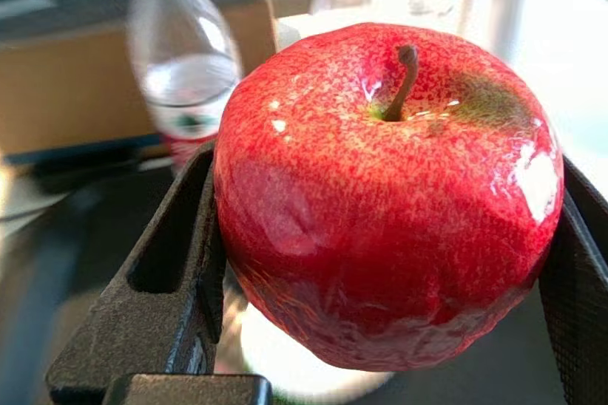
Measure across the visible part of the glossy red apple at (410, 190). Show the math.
Actual size ≈ 6.0 cm
Opposite edges: (224, 237), (560, 153)
Size in the image = √((560 − 224)² + (237 − 153)²) = 346 px
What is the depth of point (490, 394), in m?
0.277
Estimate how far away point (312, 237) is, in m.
0.072
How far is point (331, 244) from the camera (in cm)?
7.1
